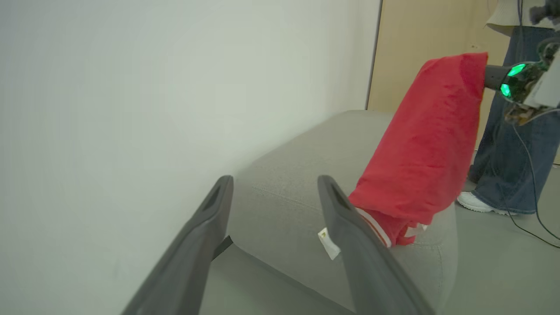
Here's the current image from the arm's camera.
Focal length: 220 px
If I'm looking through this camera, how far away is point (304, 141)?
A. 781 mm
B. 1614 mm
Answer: A
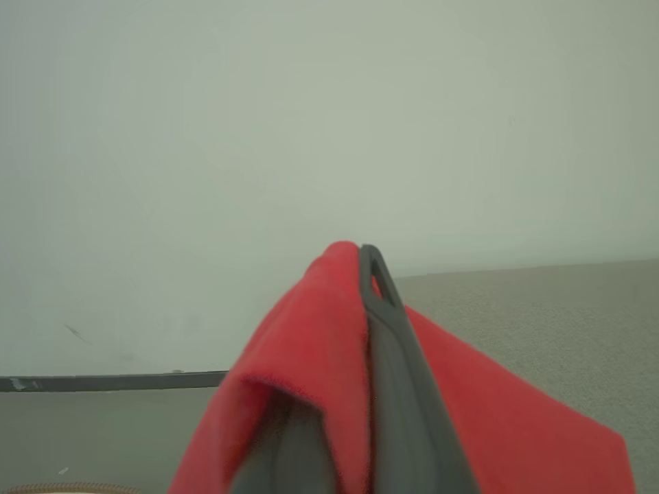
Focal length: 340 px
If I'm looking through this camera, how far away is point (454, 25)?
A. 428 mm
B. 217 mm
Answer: A
